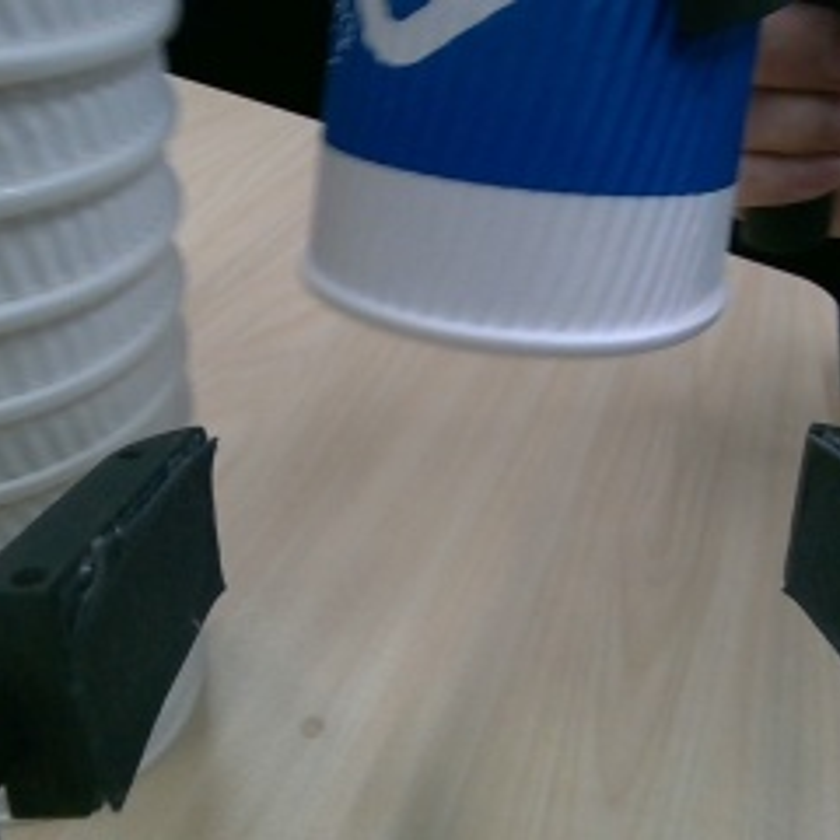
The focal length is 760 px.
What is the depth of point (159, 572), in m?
0.080
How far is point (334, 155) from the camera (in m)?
0.118
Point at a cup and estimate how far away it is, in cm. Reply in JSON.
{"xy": [537, 117], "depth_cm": 10.2}
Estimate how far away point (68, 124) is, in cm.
9.1
